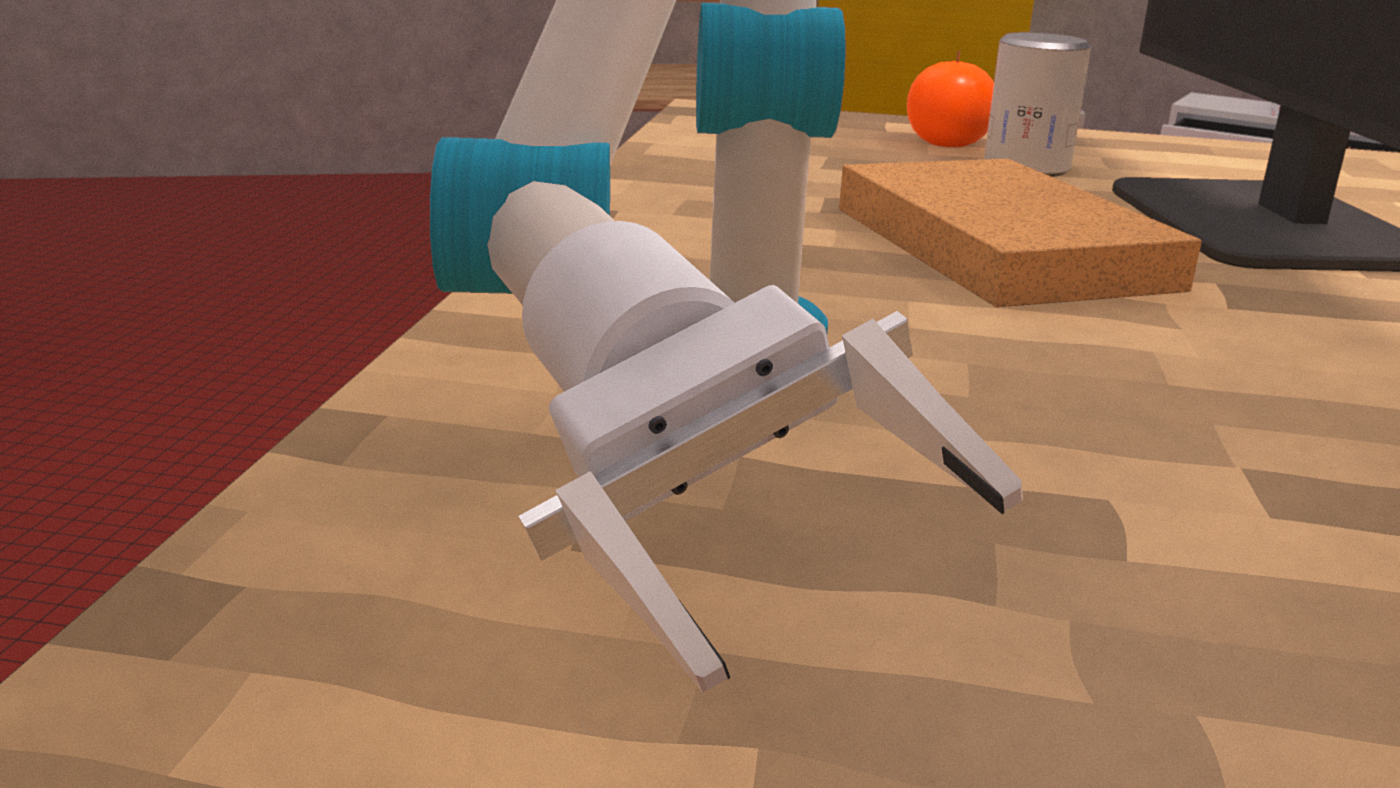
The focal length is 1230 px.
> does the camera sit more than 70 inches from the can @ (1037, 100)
No
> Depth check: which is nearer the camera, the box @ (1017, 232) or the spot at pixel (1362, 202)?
The box @ (1017, 232)
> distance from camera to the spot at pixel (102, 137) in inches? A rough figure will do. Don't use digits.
One hundred thirty-five inches
